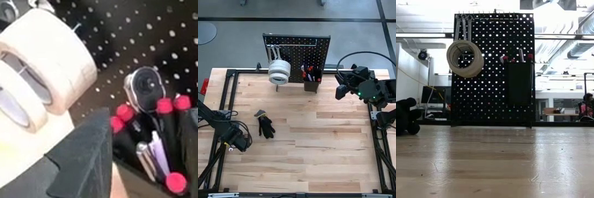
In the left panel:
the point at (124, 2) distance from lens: 34.4 centimeters
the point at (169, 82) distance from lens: 37.5 centimeters
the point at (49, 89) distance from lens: 39.1 centimeters
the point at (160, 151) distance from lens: 33.3 centimeters
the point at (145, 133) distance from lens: 35.9 centimeters
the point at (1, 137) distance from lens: 70.2 centimeters
